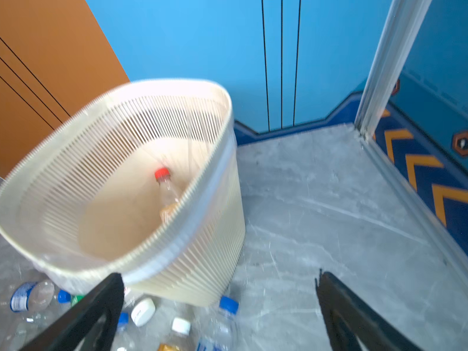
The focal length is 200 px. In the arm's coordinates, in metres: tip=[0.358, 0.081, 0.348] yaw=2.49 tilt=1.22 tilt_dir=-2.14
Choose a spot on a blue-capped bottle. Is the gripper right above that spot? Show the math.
Blue-capped bottle: pixel (219, 333)
Where the gripper would land: (262, 338)
Error right in the image ≈ -0.065 m
Error up in the image ≈ 0.007 m
Image right, in the arm's axes = (cos(yaw), sin(yaw)) = (cos(2.49), sin(2.49)) = (-0.795, 0.606)
Image up, in the arm's axes = (-sin(yaw), cos(yaw)) = (-0.606, -0.795)
Move = error right × image right + error up × image up = -0.065 × (-0.795, 0.606) + 0.007 × (-0.606, -0.795) = (0.047, -0.045) m
Goal = tip + move = (0.358, 0.081) + (0.047, -0.045) = (0.405, 0.036) m
Length of the move = √(0.047² + (-0.045)²) = 0.065 m
Lined up (within 0.02 m)? 0.065 ≥ 0.02, so no
